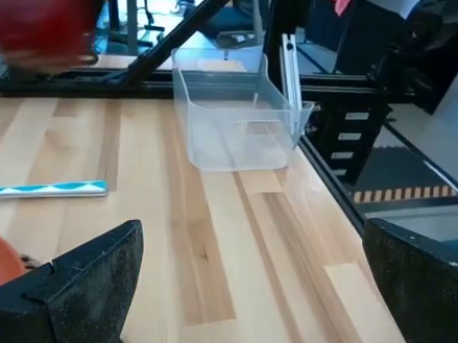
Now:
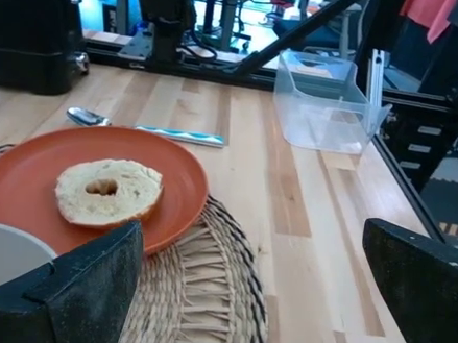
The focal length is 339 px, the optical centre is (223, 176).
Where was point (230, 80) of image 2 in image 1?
[118, 93]
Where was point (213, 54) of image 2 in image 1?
[95, 61]
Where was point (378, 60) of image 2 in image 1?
[289, 47]
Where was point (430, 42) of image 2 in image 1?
[338, 14]
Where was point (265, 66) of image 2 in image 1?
[160, 68]
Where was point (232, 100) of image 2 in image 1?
[122, 119]
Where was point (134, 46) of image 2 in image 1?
out of view
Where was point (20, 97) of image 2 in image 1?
out of view
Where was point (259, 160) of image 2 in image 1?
[158, 203]
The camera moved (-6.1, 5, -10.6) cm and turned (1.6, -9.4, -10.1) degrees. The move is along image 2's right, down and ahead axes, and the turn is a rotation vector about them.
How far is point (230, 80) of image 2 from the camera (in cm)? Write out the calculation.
Match in image 1: (118, 93)
Lens distortion: small
Without the rotation = (118, 93) rotated by (-1.6, 9.4, 10.1) degrees = (191, 94)
Disparity in x = 191 - 230 = -39 px
Pixels from centre = 191 - 223 = -32 px
Depth = (focal length · move right - pixels from centre · move ahead) / disparity = (339 · (-6.1) - (-32) · (-10.6)) / (-39) = (-2067.9 - 339.2) / (-39) = -2407.1 / (-39) = 61.7 cm
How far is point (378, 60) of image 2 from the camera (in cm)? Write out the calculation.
Match in image 1: (289, 47)
Lens distortion: small
Without the rotation = (289, 47) rotated by (-1.6, 9.4, 10.1) degrees = (370, 70)
Disparity in y = 70 - 60 = 10 px
Pixels from centre = 70 - 176 = -106 px
Depth = (focal length · move down - pixels from centre · move ahead) / disparity = (339 · 5 - (-106) · (-10.6)) / 10 = (1695 - 1123.6) / 10 = 571.4 / 10 = 57.1 cm
